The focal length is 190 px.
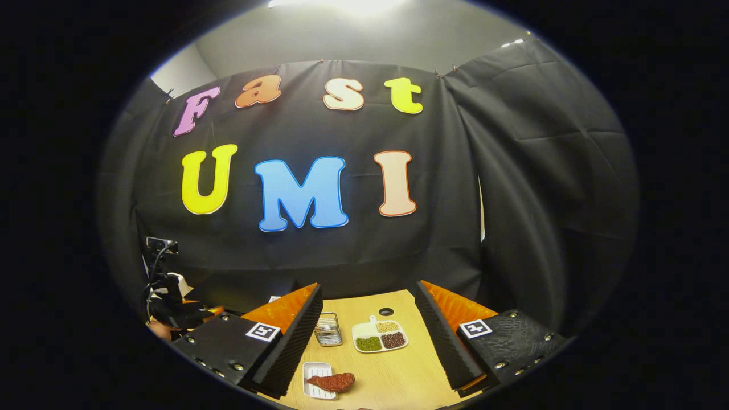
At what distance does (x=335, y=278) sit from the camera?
656 millimetres

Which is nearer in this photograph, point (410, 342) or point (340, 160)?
point (410, 342)

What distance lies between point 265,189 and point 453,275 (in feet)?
2.932

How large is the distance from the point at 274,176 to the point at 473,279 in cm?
99.6

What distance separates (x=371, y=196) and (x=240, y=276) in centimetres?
65.4

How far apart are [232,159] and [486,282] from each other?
124.3cm

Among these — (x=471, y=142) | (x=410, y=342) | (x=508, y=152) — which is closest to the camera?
(x=410, y=342)

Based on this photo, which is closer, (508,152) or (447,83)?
(508,152)

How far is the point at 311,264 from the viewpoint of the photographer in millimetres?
636

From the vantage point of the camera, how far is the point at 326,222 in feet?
2.128

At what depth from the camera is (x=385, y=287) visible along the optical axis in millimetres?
698

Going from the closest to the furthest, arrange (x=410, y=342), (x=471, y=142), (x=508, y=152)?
(x=410, y=342) → (x=508, y=152) → (x=471, y=142)

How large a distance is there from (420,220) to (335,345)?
0.608 m

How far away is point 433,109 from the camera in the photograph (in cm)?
73.5

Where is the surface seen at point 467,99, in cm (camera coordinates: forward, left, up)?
(62.3, -48.8, 59.9)

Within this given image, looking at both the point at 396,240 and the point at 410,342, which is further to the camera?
the point at 396,240

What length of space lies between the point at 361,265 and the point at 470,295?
57.4 centimetres

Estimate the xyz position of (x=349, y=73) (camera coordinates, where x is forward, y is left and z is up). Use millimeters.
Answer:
(659, 81, 761)

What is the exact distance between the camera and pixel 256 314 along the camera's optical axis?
0.080 m

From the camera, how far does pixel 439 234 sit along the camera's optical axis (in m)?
0.733

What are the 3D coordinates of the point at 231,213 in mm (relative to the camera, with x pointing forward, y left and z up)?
(560, 513, -20)

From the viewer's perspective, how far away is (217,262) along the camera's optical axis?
538mm

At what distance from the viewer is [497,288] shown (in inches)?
21.67
